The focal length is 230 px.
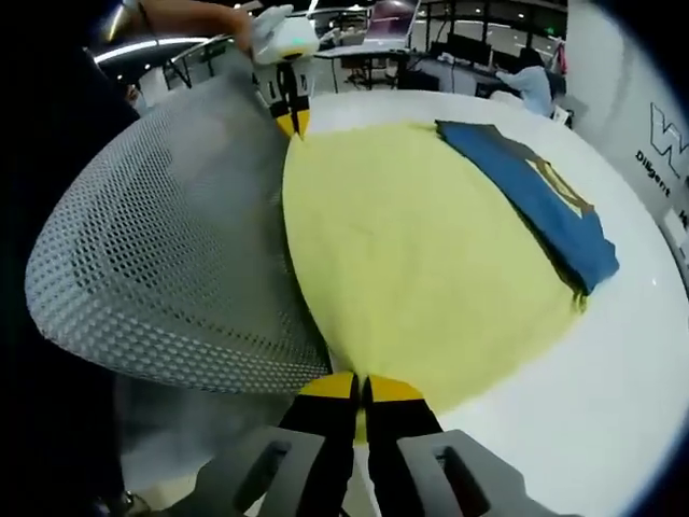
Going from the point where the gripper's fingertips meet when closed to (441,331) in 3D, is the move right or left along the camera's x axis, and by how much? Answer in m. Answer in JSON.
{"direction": "right", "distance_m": 0.045}

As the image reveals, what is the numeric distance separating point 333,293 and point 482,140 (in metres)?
0.336

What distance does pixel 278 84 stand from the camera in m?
0.212

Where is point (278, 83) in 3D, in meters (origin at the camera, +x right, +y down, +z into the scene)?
(-0.104, -0.245, 0.212)

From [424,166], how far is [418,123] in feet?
0.495

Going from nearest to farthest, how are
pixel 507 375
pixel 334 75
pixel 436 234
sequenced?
pixel 507 375
pixel 436 234
pixel 334 75

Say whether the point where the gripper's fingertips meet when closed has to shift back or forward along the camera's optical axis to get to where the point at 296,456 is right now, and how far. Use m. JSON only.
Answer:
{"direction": "back", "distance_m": 0.082}

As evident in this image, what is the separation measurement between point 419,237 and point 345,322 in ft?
0.307

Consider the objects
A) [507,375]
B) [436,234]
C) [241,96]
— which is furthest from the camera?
[241,96]

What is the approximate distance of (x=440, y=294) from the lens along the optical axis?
0.155 meters

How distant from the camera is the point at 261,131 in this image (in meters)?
0.249

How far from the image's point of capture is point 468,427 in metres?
0.107

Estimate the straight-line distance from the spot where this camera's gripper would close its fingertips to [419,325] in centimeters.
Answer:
3.8

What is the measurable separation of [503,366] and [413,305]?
8.0 centimetres

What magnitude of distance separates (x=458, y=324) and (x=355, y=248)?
0.310 feet

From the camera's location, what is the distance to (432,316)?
14.6 centimetres

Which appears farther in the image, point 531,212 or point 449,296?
point 531,212

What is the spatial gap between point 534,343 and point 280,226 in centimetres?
24.6

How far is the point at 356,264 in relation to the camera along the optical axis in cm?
16.6

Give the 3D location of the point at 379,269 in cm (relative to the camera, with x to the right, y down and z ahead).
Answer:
(1.6, 0.0, 16.4)

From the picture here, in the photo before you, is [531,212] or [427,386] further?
[531,212]

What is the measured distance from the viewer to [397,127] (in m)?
0.307

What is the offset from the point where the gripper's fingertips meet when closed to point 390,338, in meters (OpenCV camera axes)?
(0.009, -0.012, 0.009)

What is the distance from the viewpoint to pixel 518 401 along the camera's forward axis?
0.111 meters

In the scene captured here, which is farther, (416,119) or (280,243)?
(416,119)

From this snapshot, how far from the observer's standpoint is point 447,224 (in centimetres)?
19.1

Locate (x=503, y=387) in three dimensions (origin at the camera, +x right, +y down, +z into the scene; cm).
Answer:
(10.0, 8.1, 11.8)
